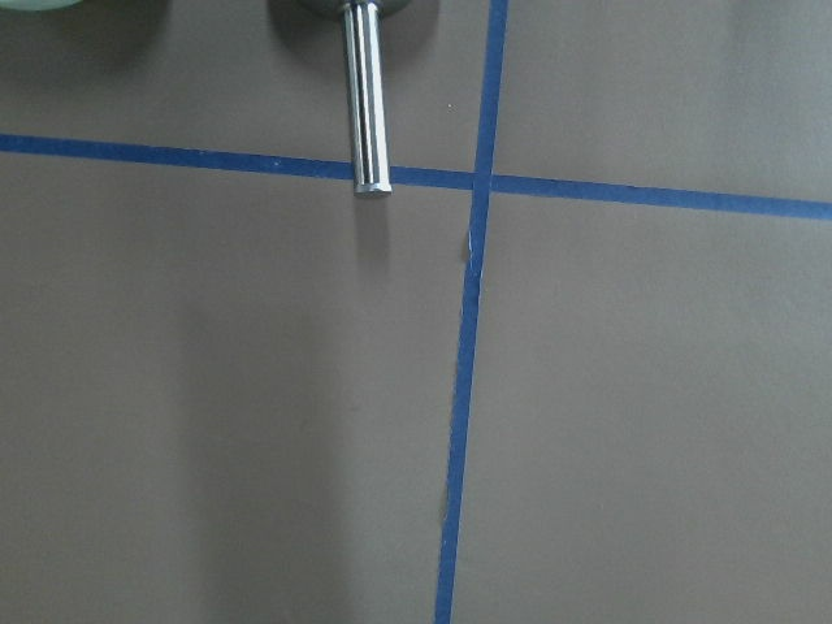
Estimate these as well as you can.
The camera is 349 mm above the work surface.
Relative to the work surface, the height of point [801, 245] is 0 mm.
